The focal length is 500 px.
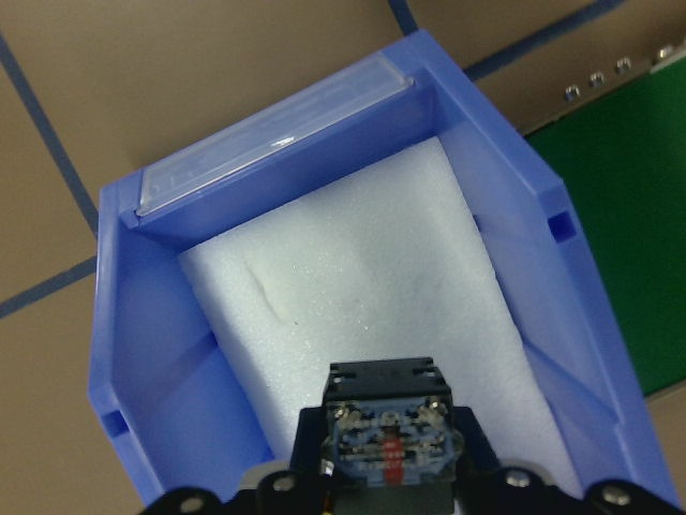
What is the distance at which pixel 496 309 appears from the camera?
304 millimetres

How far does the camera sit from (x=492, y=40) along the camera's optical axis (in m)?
0.30

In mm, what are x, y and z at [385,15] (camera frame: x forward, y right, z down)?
(299, 20, -145)

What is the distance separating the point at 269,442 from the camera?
323 mm

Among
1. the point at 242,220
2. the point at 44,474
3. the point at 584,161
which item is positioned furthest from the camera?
the point at 44,474

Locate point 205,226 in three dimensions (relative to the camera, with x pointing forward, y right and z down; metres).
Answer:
(0.291, -0.085, -0.018)

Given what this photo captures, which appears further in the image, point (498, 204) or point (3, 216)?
point (3, 216)

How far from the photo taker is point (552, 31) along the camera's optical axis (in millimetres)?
303

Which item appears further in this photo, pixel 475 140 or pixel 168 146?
pixel 168 146

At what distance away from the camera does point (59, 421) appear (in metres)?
0.35

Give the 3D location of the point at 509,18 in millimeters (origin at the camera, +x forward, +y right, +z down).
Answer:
(300, 95, -144)

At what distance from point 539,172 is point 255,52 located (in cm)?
19.1

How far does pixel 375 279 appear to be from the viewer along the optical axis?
0.987 feet

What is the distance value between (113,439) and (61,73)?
0.754 feet

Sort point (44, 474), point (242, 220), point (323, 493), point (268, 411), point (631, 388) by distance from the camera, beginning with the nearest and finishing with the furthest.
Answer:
point (323, 493) → point (631, 388) → point (242, 220) → point (268, 411) → point (44, 474)

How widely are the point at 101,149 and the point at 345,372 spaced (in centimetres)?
24.8

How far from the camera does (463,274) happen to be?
29.9 centimetres

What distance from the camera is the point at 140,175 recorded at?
0.950 ft

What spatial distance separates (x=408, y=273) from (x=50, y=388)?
0.862ft

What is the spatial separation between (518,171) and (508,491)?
132mm

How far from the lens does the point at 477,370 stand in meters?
0.31

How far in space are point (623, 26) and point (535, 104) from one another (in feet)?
0.23

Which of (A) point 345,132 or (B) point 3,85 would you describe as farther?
(B) point 3,85
